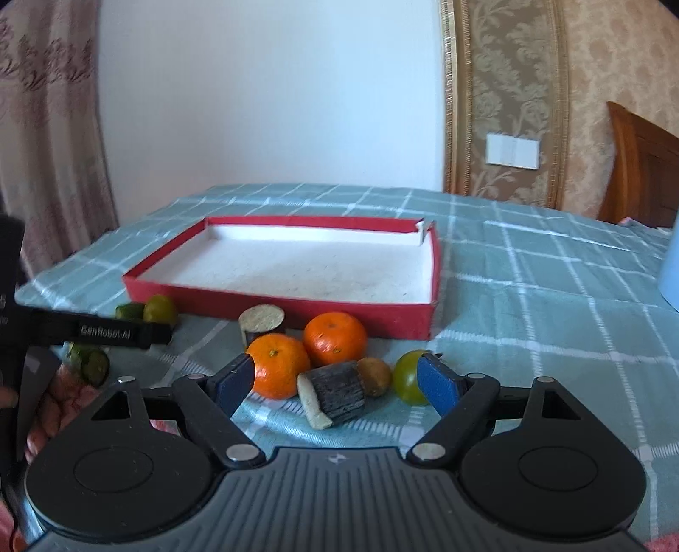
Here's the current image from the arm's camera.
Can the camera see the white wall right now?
Yes.

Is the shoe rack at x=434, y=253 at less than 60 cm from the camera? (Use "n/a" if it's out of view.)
n/a

